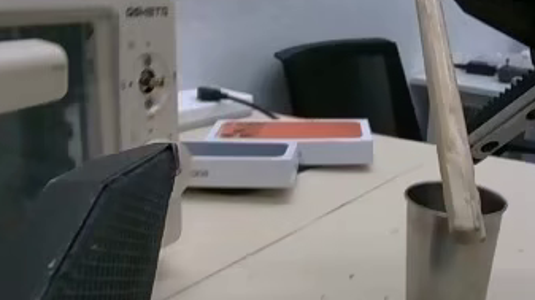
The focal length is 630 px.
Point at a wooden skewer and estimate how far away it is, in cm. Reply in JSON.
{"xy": [442, 50], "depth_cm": 14.3}
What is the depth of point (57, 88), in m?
0.264
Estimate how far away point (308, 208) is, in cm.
58.1
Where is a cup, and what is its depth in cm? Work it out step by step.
Pixel: (454, 261)
Opposite edges: (407, 261), (492, 261)
Apparent size = 492 - 407 = 85 px
Actual size ≈ 5.1 cm
Depth = focal length × actual size / apparent size = 630 × 5.1 / 85 = 37.8 cm
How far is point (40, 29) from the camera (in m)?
0.304
